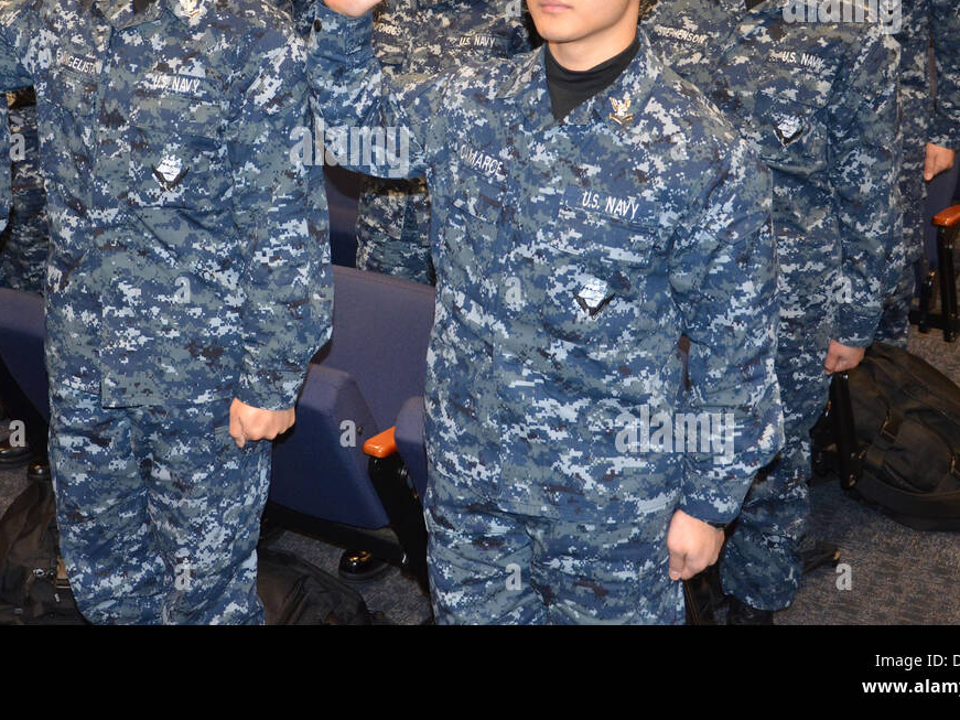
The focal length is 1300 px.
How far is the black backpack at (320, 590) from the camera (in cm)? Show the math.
Endpoints: (265, 620), (378, 620)
Real size ≈ 26.3 cm
Size in pixels = 378 - 265 = 113 px
Distance from the camera = focal length · real size / size in pixels = 1300 · 26.3 / 113 = 302.6 cm
